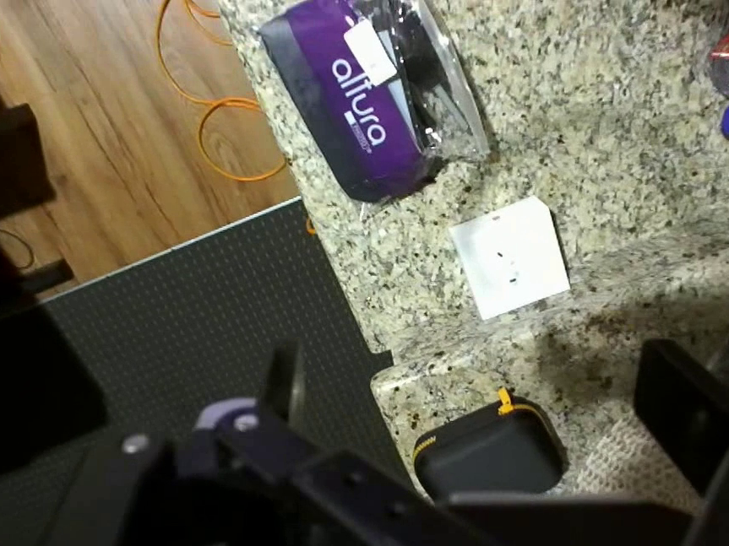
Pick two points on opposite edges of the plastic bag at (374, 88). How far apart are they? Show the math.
Physical span: about 15.3 cm
Edge pixels: (305, 121), (454, 51)
Apparent span = sqrt((454 - 305)^2 + (121 - 51)^2) = 165 px
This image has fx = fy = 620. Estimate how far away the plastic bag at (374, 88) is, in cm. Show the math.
Distance from the camera = focal length * physical span / apparent span = 620 * 15.3 / 165 = 57.5 cm
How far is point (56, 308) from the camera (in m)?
1.609
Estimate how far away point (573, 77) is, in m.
0.620
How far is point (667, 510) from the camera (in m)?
0.095
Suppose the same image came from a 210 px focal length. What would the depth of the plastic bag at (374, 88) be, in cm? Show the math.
Distance from the camera = focal length * physical span / apparent span = 210 * 15.3 / 165 = 19.5 cm
